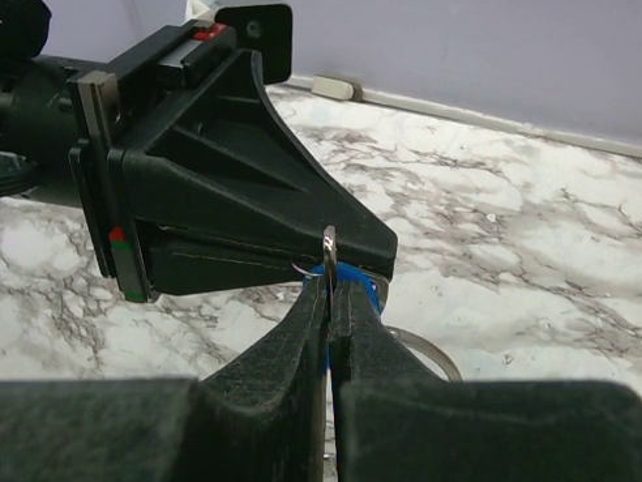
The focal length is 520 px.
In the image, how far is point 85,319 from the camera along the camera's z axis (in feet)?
1.436

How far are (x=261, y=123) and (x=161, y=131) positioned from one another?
0.045 m

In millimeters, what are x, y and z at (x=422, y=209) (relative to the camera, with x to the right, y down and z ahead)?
(96, -30, 484)

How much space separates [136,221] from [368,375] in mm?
106

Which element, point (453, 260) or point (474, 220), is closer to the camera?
point (453, 260)

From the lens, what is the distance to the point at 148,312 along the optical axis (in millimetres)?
435

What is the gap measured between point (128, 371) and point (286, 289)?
0.440 feet

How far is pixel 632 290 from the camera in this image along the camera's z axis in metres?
0.387

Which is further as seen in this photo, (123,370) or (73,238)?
(73,238)

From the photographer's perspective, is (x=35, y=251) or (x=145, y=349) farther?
(x=35, y=251)

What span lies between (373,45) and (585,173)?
292 millimetres

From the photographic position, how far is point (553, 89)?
0.538m

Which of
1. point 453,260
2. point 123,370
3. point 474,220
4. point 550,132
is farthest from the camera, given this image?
point 550,132

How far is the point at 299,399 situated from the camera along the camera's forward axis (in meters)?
0.068

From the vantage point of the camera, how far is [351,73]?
0.665 meters

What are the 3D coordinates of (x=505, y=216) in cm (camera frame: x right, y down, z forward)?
(17.1, -2.3, 46.4)

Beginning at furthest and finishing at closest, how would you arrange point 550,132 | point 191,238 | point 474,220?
point 550,132 > point 474,220 > point 191,238

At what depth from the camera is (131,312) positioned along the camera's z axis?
437 mm

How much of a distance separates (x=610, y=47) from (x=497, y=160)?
15.3 cm

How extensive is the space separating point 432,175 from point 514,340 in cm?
20.6

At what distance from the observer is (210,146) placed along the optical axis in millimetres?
164

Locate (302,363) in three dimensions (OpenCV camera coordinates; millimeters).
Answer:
(-3, 20, 87)

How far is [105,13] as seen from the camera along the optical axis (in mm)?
774
